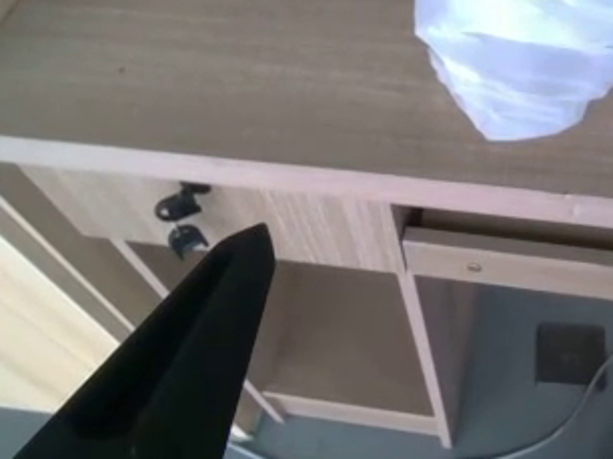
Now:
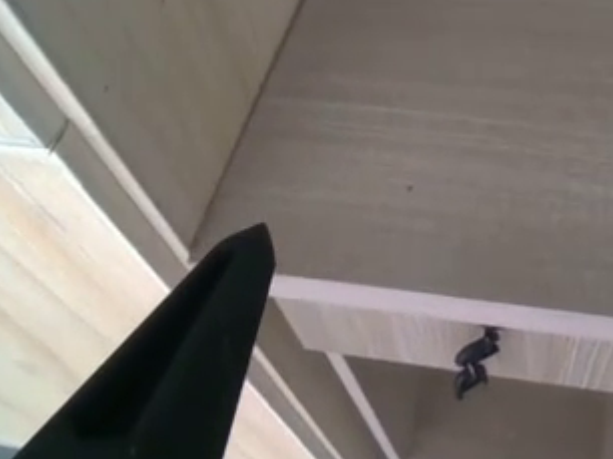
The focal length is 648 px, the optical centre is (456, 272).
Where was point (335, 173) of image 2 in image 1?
[63, 60]
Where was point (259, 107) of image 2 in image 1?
[16, 11]
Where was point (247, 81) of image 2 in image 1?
out of view
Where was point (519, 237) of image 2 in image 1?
[198, 104]
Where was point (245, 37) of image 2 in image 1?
out of view
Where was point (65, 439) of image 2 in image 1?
on the gripper
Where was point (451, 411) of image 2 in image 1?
[312, 345]
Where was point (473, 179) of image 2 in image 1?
[175, 62]
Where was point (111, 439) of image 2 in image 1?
on the gripper
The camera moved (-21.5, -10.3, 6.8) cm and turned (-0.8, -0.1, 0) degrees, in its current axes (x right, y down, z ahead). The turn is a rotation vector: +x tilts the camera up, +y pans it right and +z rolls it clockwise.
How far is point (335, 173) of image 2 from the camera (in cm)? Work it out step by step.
In image 1: (63, 60)
Lens distortion: small
Corrected for the turn = (63, 60) rotated by (0.8, 0.1, 0) degrees = (63, 50)
Parallax in x = 63 - 335 = -272 px
Pixels from centre = 63 - 456 = -393 px
Depth = (focal length * move right - pixels from centre * move ahead) / parallax = (648 * (-21.5) - (-393) * 6.8) / (-272) = (-13932 - (-2672.4)) / (-272) = -11259.6 / (-272) = 41.4 cm
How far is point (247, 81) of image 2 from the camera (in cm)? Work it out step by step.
In image 1: out of view, so can't triangulate
Depth by eye ≈ 42.7 cm
